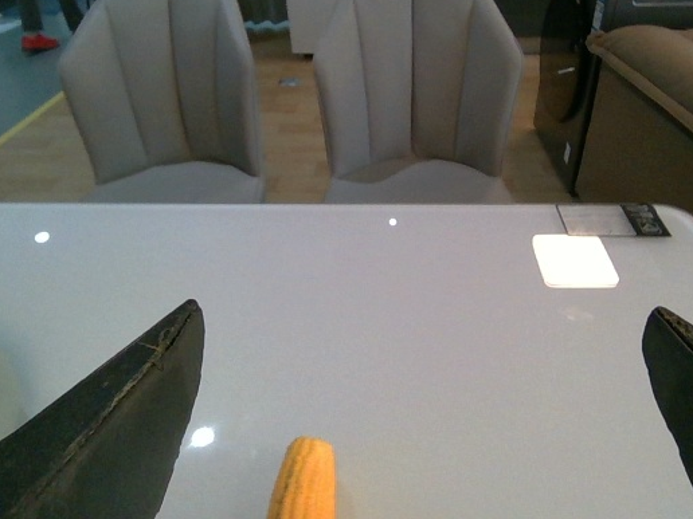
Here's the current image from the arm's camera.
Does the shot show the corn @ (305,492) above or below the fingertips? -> The corn @ (305,492) appears below the fingertips in the shot.
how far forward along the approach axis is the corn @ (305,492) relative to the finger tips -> Approx. 0.137 m.
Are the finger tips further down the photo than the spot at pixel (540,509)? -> No.
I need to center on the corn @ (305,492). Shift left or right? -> Hmm, left.
